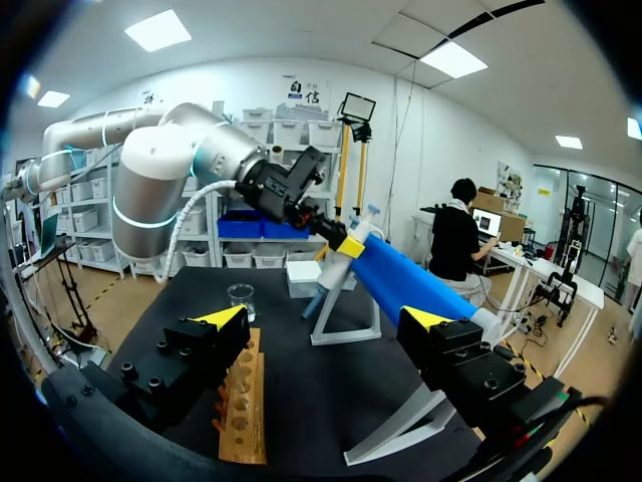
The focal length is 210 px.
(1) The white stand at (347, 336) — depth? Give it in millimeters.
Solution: It's about 442mm away.
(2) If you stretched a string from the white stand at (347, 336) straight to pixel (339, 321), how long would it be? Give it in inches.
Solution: About 2.9in.
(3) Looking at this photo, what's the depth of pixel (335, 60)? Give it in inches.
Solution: Somewhere near 77.1in.
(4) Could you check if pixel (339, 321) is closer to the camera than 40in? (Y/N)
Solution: Y
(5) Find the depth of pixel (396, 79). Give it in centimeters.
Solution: Its depth is about 217.3cm.
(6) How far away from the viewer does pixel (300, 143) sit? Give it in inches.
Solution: Estimated at 73.0in.
